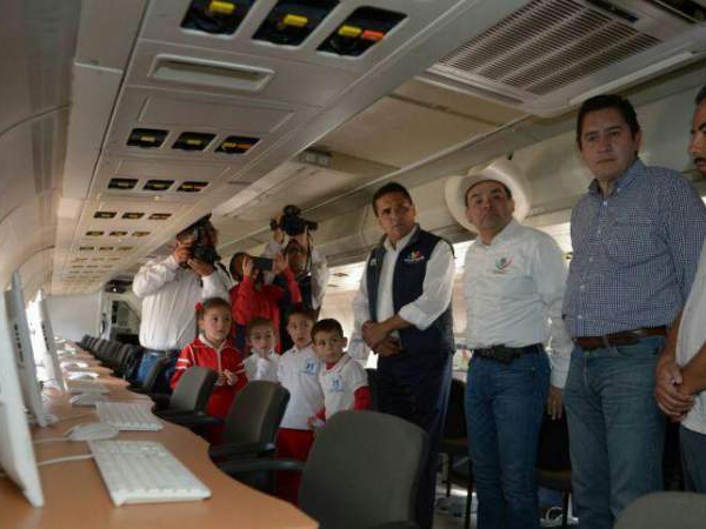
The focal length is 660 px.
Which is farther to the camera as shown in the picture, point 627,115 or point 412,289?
point 412,289

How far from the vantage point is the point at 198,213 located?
5959 mm

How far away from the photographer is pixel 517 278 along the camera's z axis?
10.4ft

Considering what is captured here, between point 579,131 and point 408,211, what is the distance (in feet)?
4.61

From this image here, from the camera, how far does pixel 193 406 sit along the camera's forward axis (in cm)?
383

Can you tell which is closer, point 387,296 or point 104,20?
point 104,20

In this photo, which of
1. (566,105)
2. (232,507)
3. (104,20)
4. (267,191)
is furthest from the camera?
(267,191)

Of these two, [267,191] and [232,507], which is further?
[267,191]

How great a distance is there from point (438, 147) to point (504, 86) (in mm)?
2332

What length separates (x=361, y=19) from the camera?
2.25 m

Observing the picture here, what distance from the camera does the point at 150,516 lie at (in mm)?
1369

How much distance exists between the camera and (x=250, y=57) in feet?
8.40

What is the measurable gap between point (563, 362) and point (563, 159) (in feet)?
6.44

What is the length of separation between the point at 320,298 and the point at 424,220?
1.19m

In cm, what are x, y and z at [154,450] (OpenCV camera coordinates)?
(-57, 54, 193)

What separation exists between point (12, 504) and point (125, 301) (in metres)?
22.7

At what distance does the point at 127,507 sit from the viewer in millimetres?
1436

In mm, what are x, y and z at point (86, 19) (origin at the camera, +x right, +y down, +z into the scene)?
(-882, -813, 2224)

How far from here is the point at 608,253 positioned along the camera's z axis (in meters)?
2.42

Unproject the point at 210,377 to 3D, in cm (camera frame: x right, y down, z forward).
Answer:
(-82, 65, 383)

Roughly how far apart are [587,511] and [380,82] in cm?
190

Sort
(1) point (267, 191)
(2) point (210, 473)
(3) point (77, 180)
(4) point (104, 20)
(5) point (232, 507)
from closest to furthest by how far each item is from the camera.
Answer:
(5) point (232, 507) → (2) point (210, 473) → (4) point (104, 20) → (3) point (77, 180) → (1) point (267, 191)

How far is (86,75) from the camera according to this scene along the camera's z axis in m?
2.76
